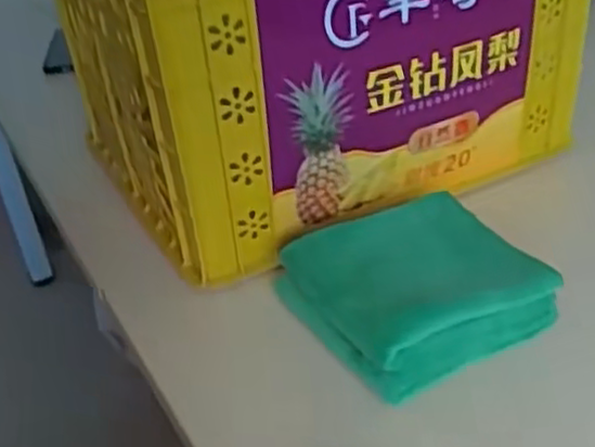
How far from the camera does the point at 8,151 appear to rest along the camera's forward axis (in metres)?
1.995

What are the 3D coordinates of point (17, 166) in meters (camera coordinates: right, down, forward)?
(-0.707, -0.144, 2.015)

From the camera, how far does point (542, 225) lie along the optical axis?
807mm

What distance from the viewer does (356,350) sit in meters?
0.602

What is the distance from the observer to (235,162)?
0.683m

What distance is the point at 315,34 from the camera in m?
0.676

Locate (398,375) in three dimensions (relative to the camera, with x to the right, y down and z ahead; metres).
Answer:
(0.073, 0.110, 0.573)

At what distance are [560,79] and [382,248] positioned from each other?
0.338m

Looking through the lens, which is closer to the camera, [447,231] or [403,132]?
[447,231]

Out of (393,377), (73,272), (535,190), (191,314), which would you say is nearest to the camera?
(393,377)

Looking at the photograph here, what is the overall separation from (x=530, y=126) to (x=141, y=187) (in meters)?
0.429

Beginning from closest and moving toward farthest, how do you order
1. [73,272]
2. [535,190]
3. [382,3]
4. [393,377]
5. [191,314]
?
[393,377]
[382,3]
[535,190]
[191,314]
[73,272]

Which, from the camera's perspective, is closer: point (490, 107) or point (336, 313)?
point (336, 313)

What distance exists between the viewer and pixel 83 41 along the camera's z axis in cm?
82.9

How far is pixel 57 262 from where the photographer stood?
2.262 metres

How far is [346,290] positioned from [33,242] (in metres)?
1.771

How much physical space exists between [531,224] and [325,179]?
232 mm

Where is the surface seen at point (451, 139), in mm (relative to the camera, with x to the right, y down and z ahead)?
(155, -85, 797)

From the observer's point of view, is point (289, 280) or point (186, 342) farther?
point (186, 342)

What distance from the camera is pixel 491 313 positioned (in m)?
0.595

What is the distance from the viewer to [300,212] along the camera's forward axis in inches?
29.10

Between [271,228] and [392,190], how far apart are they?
0.447 feet

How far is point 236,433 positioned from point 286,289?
4.464 ft
